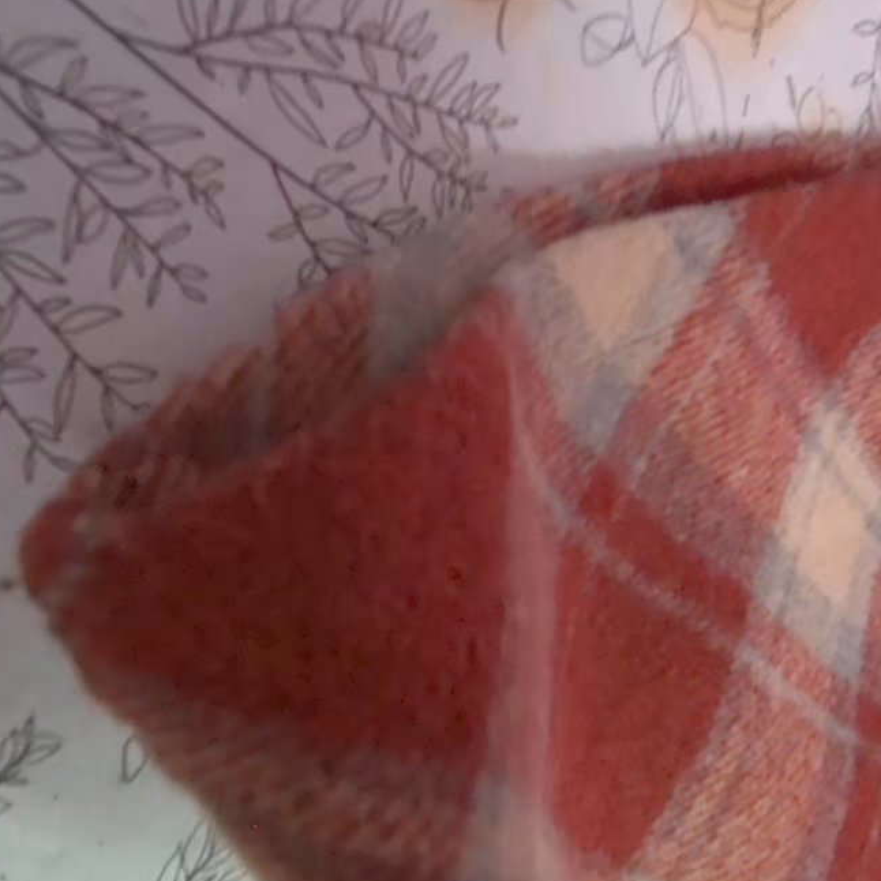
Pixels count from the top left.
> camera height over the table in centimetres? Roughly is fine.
10 cm
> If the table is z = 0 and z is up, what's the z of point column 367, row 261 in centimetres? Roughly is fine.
0 cm
